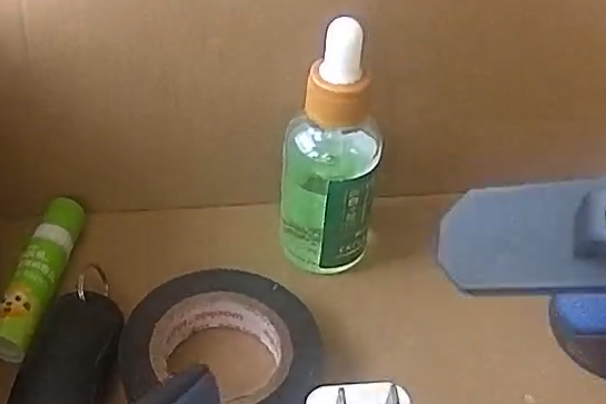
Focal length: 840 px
the green dropper bottle width across = 35 mm.
